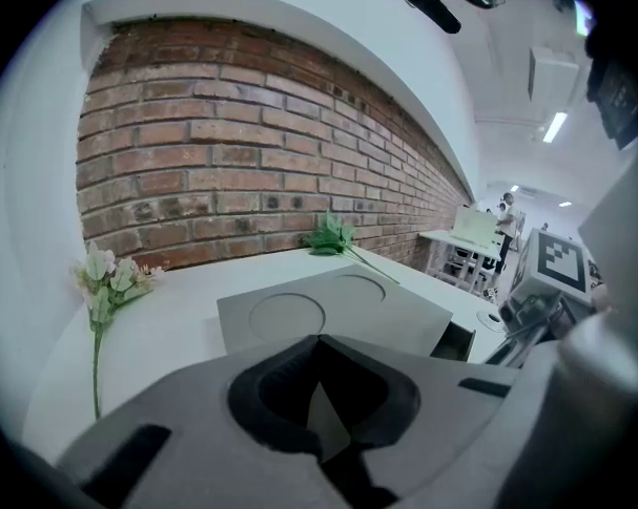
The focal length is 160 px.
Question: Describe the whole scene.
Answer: A gripper is held over a white table that runs along a red brick wall, with a pale panel and artificial-looking sprigs of flowers and leaves on it. Farther back in the white room are another table, a standing person and ceiling lights. On the right there is equipment with a black-and-white square marker.

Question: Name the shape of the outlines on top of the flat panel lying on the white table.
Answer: Round, like circles

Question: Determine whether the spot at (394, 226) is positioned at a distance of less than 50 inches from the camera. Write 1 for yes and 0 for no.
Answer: 1

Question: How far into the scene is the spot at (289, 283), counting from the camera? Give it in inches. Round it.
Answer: 8

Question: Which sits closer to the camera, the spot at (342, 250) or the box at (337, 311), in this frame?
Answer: box at (337, 311)

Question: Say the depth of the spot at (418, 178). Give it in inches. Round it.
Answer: 35

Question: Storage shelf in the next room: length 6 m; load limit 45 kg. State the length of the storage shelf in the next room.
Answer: The storage shelf in the next room is 6 m long.

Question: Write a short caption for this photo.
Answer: Gripper's view of a white table by a brick wall

